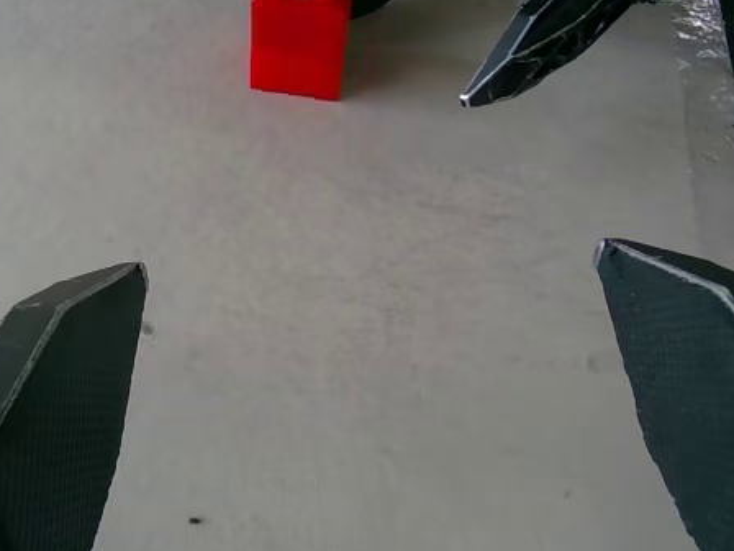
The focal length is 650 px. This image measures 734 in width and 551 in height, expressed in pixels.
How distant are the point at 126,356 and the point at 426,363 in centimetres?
9.6

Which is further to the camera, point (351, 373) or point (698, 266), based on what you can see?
point (351, 373)

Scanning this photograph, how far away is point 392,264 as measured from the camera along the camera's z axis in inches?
7.48

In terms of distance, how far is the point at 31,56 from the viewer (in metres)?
0.23

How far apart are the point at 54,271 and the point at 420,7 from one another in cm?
17.6

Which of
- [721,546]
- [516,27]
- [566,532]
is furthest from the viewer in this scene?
[516,27]

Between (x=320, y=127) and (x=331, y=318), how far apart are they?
0.245ft

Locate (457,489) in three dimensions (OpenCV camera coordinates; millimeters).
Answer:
(21, 50, 156)

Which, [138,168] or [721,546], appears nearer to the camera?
[721,546]

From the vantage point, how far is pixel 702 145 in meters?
0.23

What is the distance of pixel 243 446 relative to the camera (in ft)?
0.52

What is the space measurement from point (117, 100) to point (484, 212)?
0.13 meters

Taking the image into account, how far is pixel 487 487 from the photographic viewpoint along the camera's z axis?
157mm

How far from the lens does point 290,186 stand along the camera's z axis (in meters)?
0.20

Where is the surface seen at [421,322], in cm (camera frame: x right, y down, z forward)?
(1.5, 1.3, 18.1)

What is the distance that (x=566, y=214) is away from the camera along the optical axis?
20.7 centimetres

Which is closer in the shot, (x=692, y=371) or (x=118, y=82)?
(x=692, y=371)

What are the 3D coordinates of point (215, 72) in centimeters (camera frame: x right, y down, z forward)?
(-5.5, -7.4, 22.8)

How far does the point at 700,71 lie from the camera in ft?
0.82

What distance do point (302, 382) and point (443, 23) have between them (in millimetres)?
164

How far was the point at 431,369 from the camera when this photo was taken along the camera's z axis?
0.567 feet

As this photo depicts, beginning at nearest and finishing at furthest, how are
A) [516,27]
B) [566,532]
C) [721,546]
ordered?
1. [721,546]
2. [566,532]
3. [516,27]
